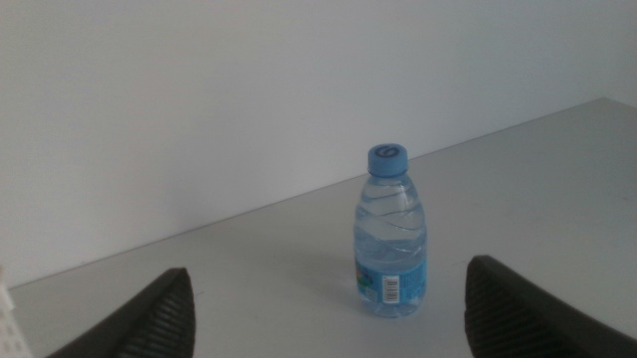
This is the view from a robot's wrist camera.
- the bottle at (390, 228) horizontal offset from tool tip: 2.2 inches right
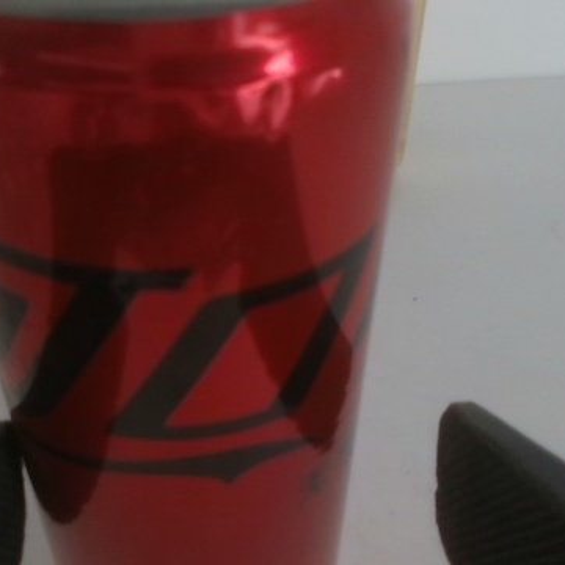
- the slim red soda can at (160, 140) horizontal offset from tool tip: 0.4 inches left
